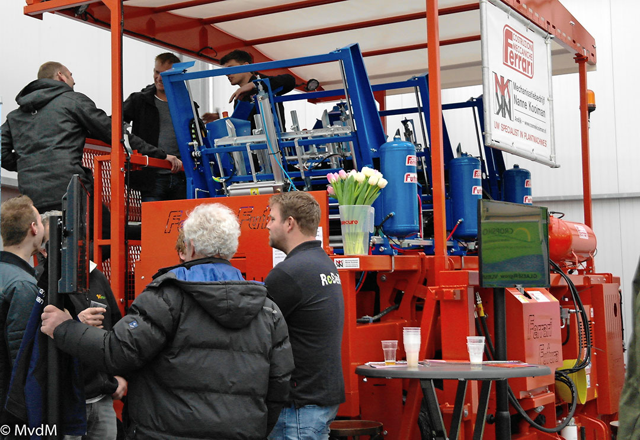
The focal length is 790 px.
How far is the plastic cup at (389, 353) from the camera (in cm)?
419.1
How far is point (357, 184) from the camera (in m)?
4.793
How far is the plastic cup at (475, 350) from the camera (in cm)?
409.0
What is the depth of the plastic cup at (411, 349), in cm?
405.9
